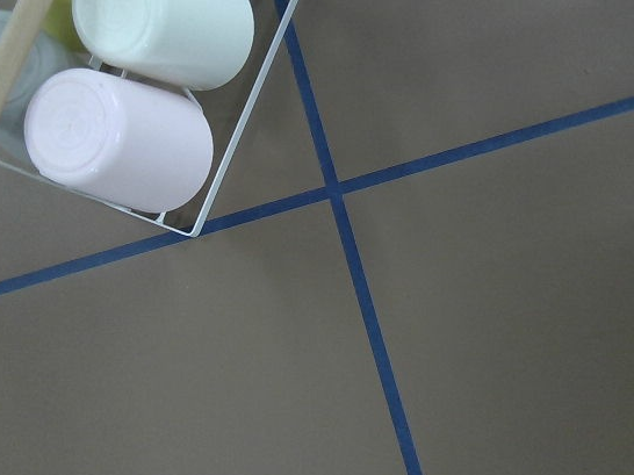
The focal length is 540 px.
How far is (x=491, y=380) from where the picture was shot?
388 mm

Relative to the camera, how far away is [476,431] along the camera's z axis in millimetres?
385

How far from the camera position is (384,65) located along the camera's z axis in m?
0.416

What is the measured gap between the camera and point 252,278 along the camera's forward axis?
41.0 cm

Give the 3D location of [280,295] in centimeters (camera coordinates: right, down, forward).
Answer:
(-2.7, 4.4, 40.7)

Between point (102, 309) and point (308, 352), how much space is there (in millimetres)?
162

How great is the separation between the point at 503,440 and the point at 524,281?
0.113m

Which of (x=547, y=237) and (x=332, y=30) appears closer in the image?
(x=547, y=237)

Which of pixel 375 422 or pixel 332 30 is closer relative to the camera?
pixel 375 422

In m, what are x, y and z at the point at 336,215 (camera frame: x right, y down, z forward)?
(0.015, -0.017, 0.409)

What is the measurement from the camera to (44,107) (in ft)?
0.866

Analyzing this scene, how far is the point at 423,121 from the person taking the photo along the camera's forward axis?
0.410 meters

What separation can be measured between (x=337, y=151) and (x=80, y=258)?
21.7 centimetres

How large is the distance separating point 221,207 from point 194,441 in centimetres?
17.6

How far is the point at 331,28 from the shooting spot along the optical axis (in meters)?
0.423

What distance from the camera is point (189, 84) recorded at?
0.329 m

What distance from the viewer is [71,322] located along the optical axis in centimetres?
42.0

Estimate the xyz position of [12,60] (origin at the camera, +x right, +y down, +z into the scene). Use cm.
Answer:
(-14.8, -8.6, 26.0)

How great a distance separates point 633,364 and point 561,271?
0.262 ft

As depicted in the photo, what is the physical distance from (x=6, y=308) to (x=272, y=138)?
9.76 inches
